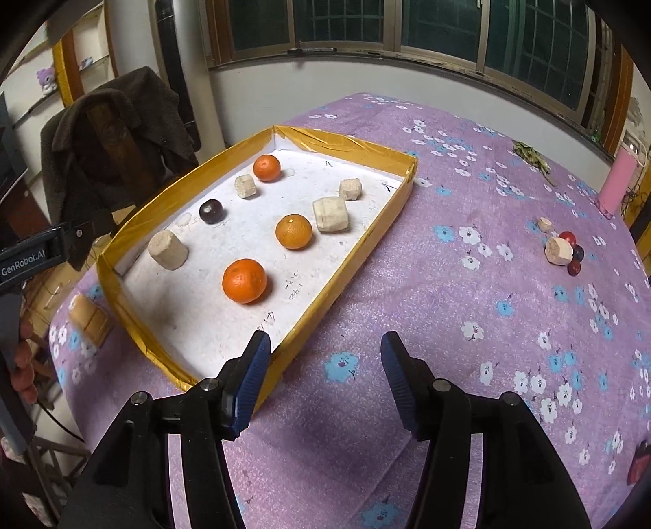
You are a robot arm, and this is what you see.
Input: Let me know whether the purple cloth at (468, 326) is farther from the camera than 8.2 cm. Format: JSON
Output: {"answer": true}
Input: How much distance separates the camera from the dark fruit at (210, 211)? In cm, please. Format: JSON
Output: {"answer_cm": 24.3}
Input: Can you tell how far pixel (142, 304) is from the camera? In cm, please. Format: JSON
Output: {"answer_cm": 19.1}
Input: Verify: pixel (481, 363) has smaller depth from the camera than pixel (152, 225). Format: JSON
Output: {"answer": true}
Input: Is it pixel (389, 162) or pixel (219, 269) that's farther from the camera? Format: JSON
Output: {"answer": "pixel (389, 162)"}
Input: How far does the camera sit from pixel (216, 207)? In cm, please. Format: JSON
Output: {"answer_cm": 24.6}
